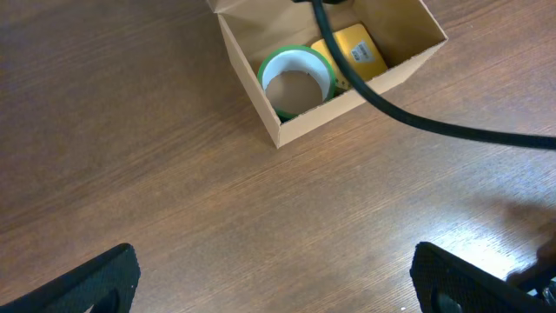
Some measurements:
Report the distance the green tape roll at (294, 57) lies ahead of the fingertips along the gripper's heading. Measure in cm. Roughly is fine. 30
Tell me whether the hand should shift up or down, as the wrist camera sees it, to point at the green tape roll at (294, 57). up
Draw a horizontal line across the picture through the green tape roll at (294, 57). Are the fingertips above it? no
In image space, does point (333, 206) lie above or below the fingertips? above
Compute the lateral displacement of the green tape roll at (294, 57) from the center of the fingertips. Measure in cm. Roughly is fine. 2 to the right
